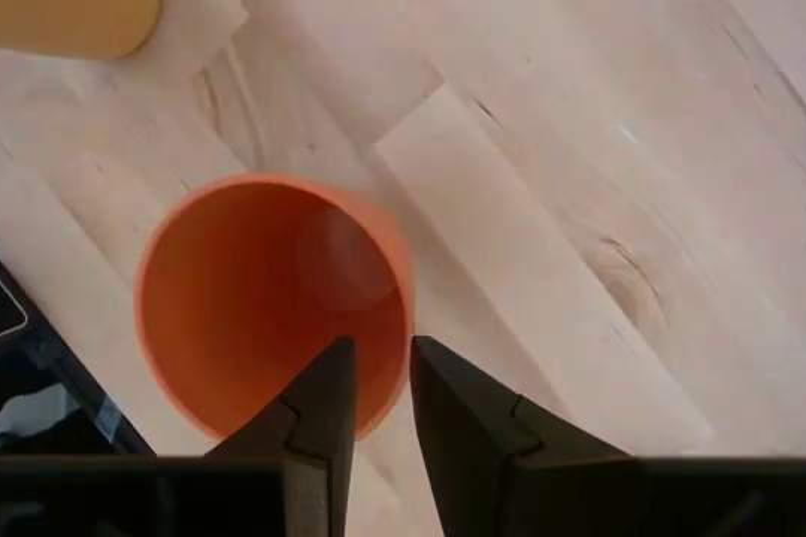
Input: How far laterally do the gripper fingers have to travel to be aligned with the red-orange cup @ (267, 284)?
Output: 42 millimetres to the left, approximately.
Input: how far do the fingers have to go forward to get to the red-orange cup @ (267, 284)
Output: Approx. 85 millimetres.
